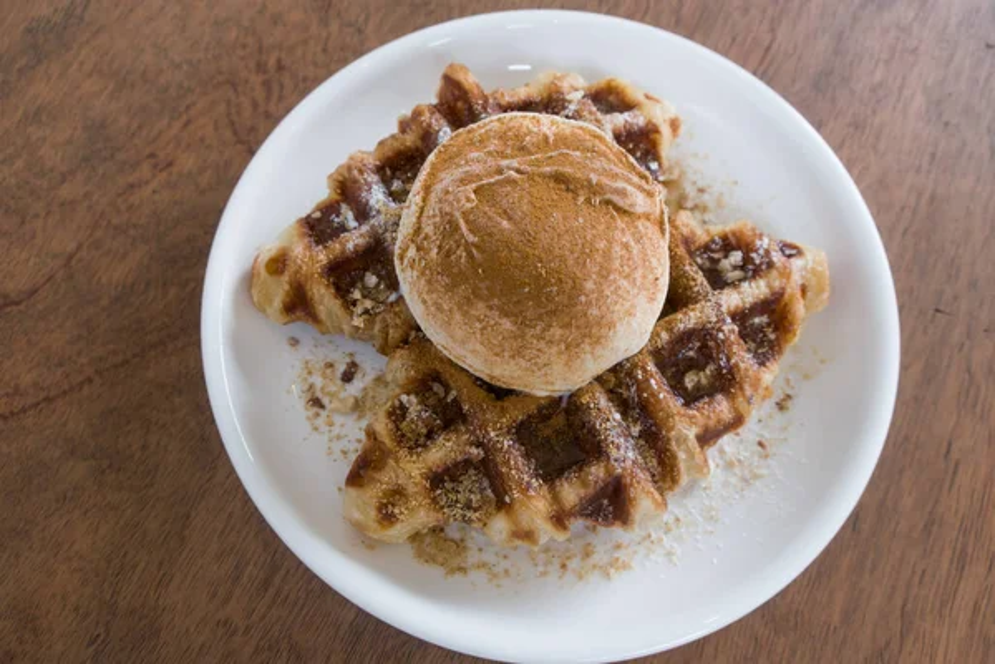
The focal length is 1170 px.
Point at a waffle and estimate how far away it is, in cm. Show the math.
Position in the image: (594, 424)
Opposite edges: (355, 523), (826, 288)
Size in the image = √((826 − 355)² + (523 − 288)²) = 526 px
Real size ≈ 14.8 cm
Distance = focal length × real size ÷ size in the image = 1170 × 14.8 ÷ 526 = 32.9 cm
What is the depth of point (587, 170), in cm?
30.3
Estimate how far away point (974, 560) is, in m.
0.367
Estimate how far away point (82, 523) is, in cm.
35.9
